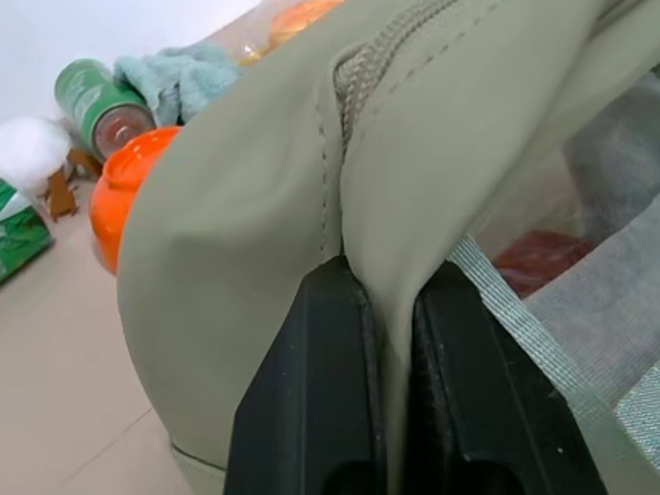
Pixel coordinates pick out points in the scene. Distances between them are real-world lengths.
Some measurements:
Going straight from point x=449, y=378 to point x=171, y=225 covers 0.06m.
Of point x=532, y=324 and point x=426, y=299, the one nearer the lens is point x=426, y=299.
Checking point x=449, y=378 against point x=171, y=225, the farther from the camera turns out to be point x=171, y=225.
